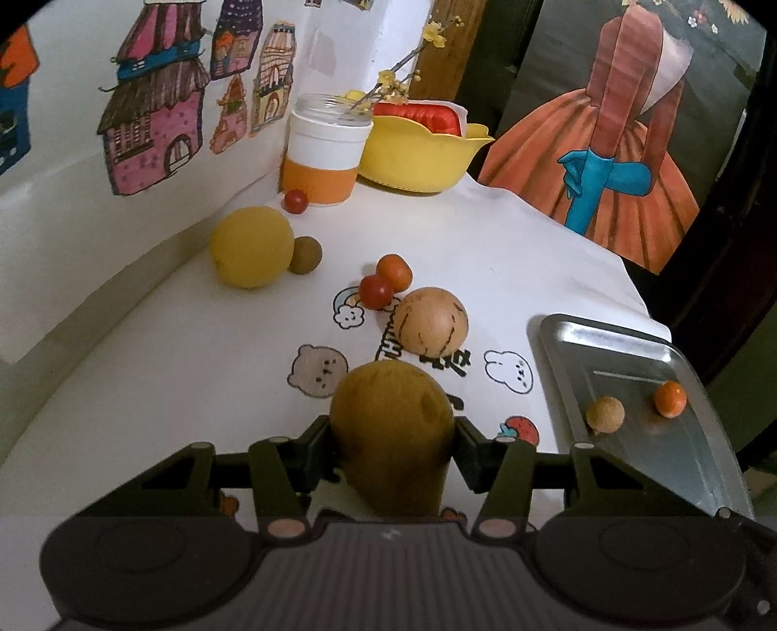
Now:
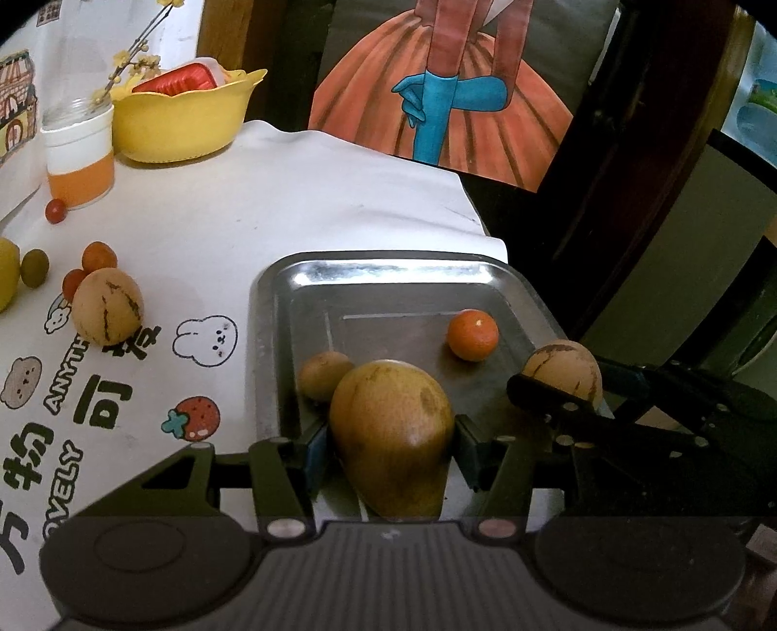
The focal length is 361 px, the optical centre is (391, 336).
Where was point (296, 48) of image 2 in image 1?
[480, 102]
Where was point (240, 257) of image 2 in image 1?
[507, 304]
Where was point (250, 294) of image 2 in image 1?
[529, 340]
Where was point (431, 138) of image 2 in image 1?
[583, 211]
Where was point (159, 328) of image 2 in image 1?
[468, 352]
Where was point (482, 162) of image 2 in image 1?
[620, 241]
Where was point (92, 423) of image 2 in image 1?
hidden
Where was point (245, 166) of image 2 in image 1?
[469, 214]
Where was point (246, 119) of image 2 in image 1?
hidden
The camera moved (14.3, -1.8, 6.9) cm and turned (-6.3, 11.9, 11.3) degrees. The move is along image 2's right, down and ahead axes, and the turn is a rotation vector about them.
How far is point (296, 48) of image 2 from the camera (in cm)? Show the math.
Same point in image 1: (480, 102)
Lens distortion: too large to triangulate
Depth by eye ≈ 53.3 cm
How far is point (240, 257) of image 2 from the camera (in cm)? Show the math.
Same point in image 1: (507, 304)
Lens distortion: too large to triangulate
Depth by eye ≈ 25.3 cm
